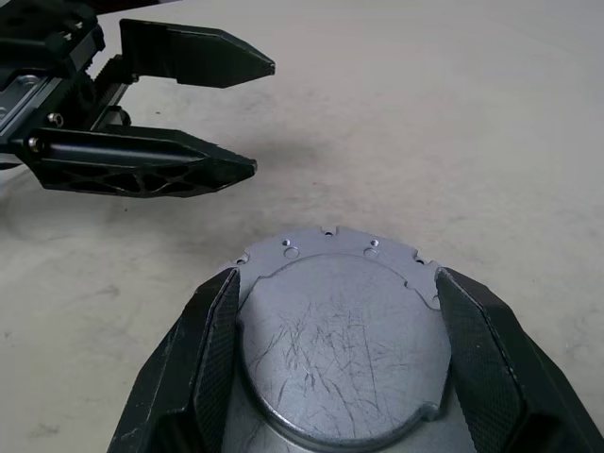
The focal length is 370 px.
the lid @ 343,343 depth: 9 cm
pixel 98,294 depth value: 16 cm
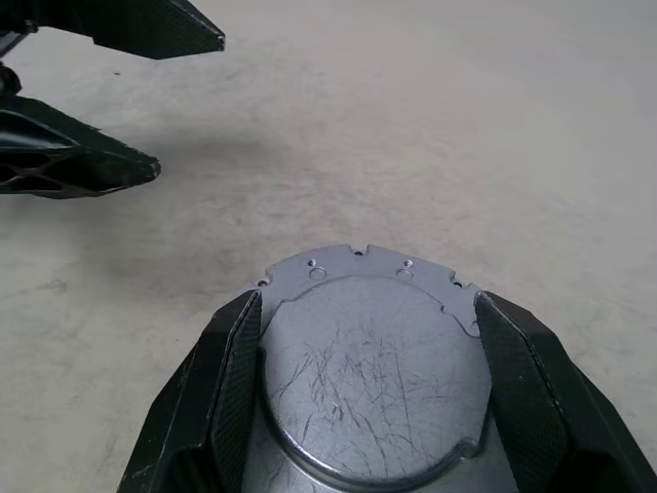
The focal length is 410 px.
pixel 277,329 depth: 10 cm
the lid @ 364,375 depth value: 9 cm
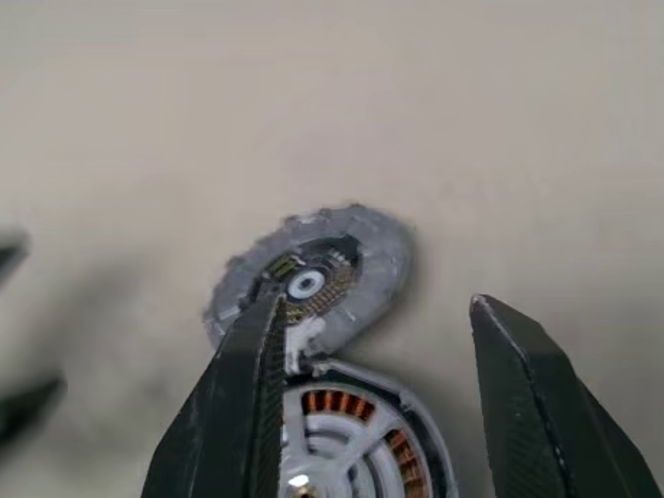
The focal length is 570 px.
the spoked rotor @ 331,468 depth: 18 cm
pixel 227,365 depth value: 8 cm
